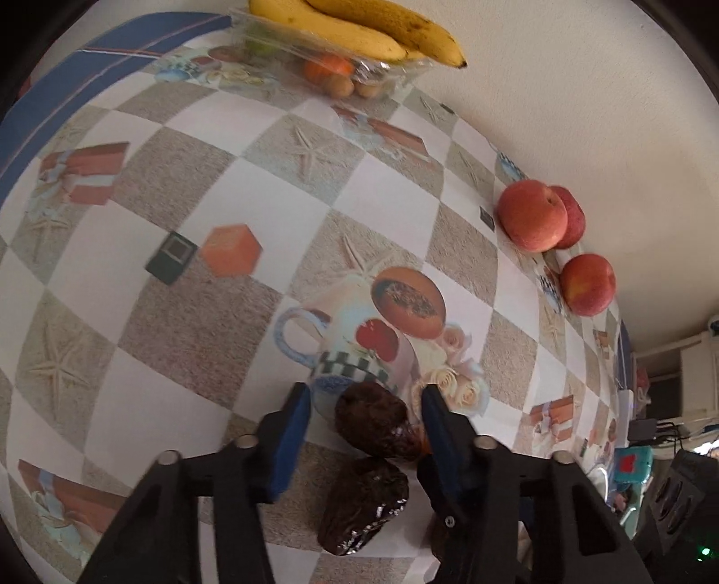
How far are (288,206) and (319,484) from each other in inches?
5.57

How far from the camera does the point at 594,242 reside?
1.061 ft

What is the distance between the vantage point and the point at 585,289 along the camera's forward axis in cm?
22.8

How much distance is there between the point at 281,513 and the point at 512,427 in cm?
16.8

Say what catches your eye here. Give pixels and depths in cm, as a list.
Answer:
- dark wrinkled date [373,425]: 10.1 cm

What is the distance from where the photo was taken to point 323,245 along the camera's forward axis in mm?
140

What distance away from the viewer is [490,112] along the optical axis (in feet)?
0.784

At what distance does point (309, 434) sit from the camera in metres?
0.118

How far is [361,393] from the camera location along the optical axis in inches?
4.27

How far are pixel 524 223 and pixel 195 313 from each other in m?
0.245

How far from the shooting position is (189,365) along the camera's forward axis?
10.1 centimetres

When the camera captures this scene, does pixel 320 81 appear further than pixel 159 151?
Yes

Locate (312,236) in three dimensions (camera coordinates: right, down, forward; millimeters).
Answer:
(-27, -42, 138)

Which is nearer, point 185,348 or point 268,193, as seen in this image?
point 185,348

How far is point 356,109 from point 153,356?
0.226 metres

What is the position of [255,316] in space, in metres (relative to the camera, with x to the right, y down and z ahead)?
(-0.049, 0.000, 0.118)

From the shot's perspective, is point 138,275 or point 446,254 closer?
point 138,275

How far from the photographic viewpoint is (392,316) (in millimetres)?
149
